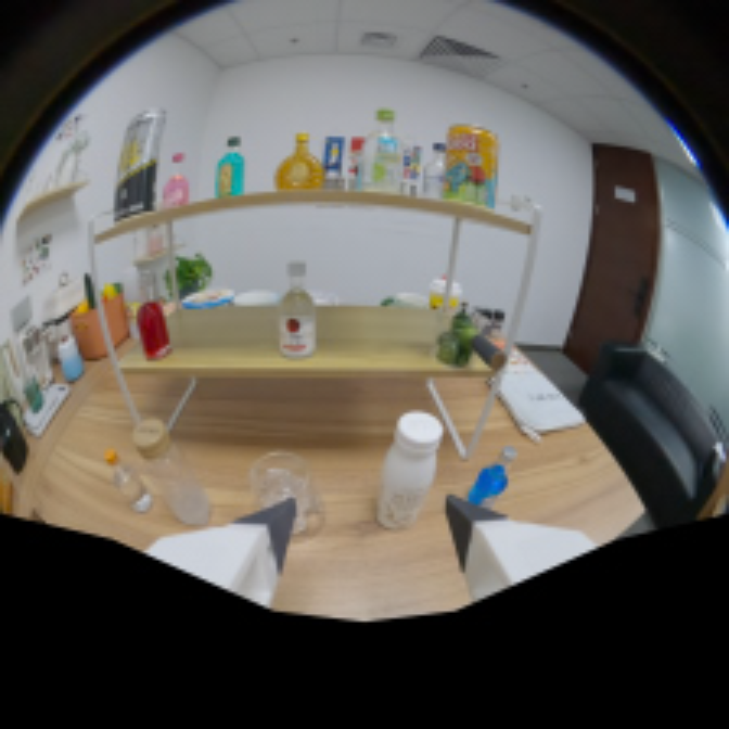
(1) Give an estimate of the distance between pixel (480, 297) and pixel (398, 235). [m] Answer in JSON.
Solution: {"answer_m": 0.88}
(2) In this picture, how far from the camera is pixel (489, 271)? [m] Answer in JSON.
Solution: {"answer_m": 2.12}
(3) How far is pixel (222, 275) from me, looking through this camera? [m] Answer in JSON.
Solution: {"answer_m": 1.90}
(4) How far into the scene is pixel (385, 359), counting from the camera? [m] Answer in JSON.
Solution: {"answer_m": 0.31}
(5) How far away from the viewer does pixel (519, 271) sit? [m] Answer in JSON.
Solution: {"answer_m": 2.14}
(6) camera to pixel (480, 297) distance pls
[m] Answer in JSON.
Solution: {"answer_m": 2.24}
